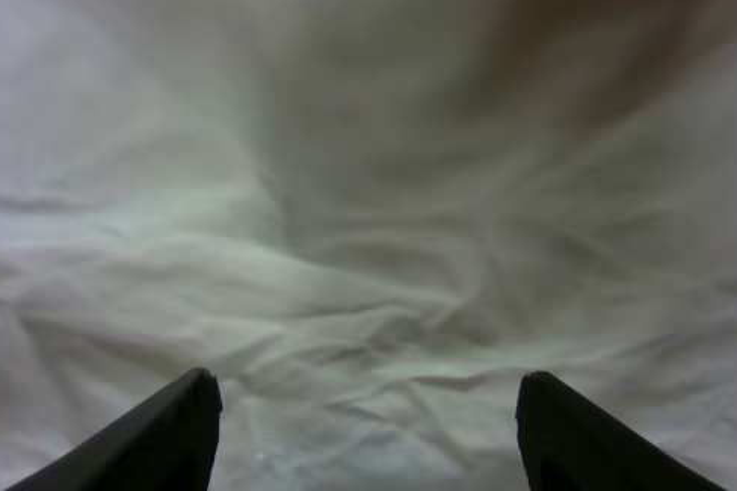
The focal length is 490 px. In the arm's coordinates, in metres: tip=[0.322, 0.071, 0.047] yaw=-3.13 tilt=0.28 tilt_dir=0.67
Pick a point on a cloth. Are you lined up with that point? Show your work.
Cloth: pixel (382, 176)
Where the gripper would land: (411, 231)
Offset right in the picture ≈ -0.009 m
Offset up in the picture ≈ 0.017 m
Picture right, in the arm's axes = (cos(yaw), sin(yaw)) = (cos(-3.13), sin(-3.13)) = (-1.000, -0.012)
Picture up, in the arm's axes = (-sin(yaw), cos(yaw)) = (0.012, -1.000)
Move = offset right × picture right + offset up × picture up = -0.009 × (-1.000, -0.012) + 0.017 × (0.012, -1.000) = (0.009, -0.017) m
Target = tip + move = (0.322, 0.071) + (0.009, -0.017) = (0.331, 0.054) m
Length of the move = √(0.009² + (-0.017)²) = 0.019 m
Lined up (within 0.02 m)? 0.019 < 0.02, so yes
